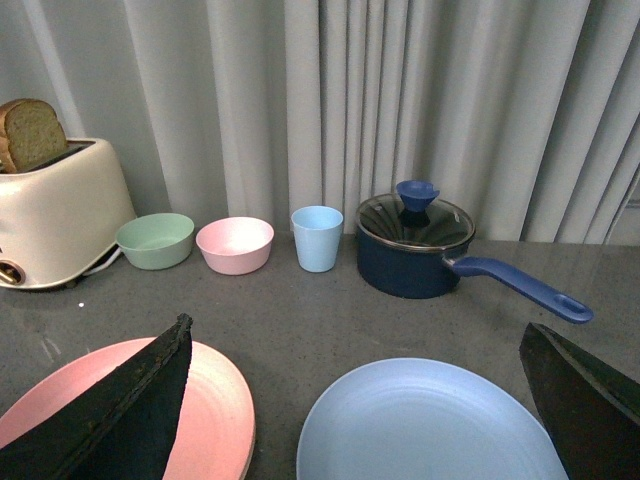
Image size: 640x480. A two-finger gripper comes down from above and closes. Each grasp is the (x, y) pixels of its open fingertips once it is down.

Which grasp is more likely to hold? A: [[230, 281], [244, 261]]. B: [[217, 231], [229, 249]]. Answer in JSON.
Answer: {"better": "A", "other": "blocked"}

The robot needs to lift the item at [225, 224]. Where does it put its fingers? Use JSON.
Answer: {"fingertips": [[242, 247], [278, 233]]}

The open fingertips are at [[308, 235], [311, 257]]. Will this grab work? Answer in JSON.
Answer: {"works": true}

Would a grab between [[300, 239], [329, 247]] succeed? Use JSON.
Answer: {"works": false, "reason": "too_narrow"}

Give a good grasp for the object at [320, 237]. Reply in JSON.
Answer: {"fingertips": [[289, 243], [345, 245]]}

